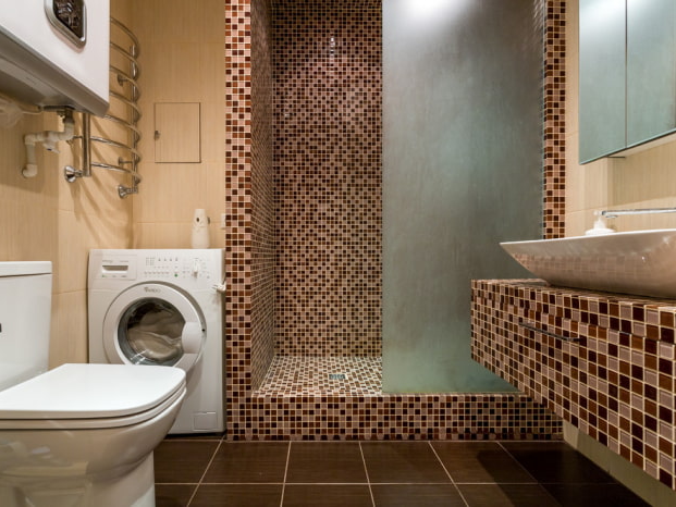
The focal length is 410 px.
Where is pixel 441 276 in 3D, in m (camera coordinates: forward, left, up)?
(2.01, -0.50, -0.11)

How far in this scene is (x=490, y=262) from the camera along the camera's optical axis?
202 cm

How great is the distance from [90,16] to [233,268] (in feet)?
3.68

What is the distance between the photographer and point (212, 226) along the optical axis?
2558 mm

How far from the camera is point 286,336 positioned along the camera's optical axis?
2864 millimetres

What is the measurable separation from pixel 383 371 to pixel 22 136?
1854 millimetres

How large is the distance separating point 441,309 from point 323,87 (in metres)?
1.74

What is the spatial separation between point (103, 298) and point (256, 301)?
2.43ft

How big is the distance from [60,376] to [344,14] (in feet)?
8.93

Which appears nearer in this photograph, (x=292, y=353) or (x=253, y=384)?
(x=253, y=384)

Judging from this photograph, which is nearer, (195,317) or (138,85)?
(195,317)

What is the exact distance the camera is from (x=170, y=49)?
2508 mm

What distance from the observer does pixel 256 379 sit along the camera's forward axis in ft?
6.77

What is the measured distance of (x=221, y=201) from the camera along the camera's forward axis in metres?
2.55

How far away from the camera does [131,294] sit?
1.97 metres

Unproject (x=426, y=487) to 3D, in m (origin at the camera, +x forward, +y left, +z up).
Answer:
(1.61, -0.34, -0.91)

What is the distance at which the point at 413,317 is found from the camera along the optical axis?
2.02 metres

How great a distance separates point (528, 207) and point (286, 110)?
1683 millimetres

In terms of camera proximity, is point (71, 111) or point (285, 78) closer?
point (71, 111)

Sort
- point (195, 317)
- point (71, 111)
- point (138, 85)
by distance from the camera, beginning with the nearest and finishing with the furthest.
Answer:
point (71, 111) → point (195, 317) → point (138, 85)

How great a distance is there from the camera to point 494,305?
1.53 meters

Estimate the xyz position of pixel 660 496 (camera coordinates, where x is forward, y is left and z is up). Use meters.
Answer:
(1.48, -1.13, -0.85)

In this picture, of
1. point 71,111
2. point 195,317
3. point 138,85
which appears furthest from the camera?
point 138,85
